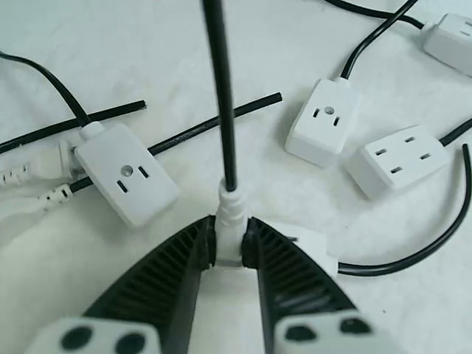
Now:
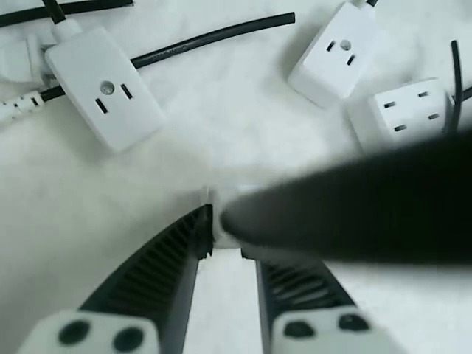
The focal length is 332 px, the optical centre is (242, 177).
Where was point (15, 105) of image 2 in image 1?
[48, 197]
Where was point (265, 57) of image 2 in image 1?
[262, 132]
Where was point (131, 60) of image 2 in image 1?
[148, 148]
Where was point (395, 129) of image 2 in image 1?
[391, 171]
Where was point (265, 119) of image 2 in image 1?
[270, 183]
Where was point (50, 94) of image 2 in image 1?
[78, 185]
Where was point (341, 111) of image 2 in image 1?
[339, 166]
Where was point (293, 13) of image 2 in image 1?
[279, 93]
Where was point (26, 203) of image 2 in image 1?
[55, 288]
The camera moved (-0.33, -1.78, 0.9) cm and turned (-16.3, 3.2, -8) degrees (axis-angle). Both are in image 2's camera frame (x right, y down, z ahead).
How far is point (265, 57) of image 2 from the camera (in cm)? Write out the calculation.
Same point in image 1: (262, 132)
Lens distortion: small
Without the rotation = (262, 132) rotated by (16.3, -3.2, 8) degrees = (258, 32)
Disparity in y = 32 - 57 = -25 px
Pixels from centre = 32 - 177 = -145 px
Depth = (focal length * move down - pixels from centre * move ahead) / disparity = (332 * (-1.78) - (-145) * 0.9) / (-25) = (-590.96 - (-130.5)) / (-25) = -460.46 / (-25) = 18.4 cm
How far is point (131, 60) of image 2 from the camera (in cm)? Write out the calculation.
Same point in image 1: (148, 148)
Lens distortion: small
Without the rotation = (148, 148) rotated by (16.3, -3.2, 8) degrees = (132, 30)
Disparity in y = 30 - 60 = -30 px
Pixels from centre = 30 - 177 = -147 px
Depth = (focal length * move down - pixels from centre * move ahead) / disparity = (332 * (-1.78) - (-147) * 0.9) / (-30) = (-590.96 - (-132.3)) / (-30) = -458.66 / (-30) = 15.3 cm
